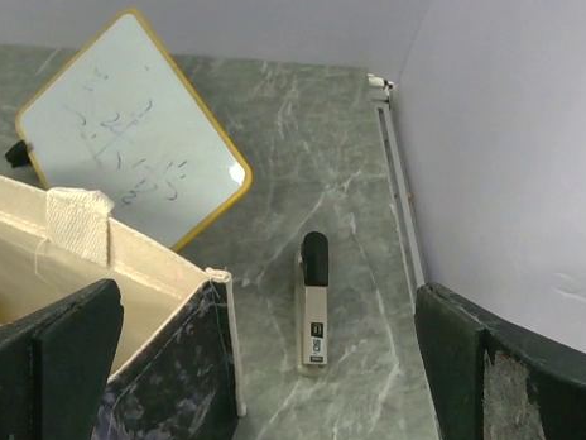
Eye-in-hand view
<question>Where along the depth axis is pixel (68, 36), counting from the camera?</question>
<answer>Approx. 72.9cm</answer>
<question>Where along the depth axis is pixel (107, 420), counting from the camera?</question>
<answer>Approx. 21.2cm</answer>
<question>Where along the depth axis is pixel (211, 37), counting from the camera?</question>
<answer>Approx. 74.6cm</answer>
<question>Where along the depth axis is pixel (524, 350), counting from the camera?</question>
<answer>Approx. 9.1cm</answer>
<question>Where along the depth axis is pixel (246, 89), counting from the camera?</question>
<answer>Approx. 74.5cm</answer>
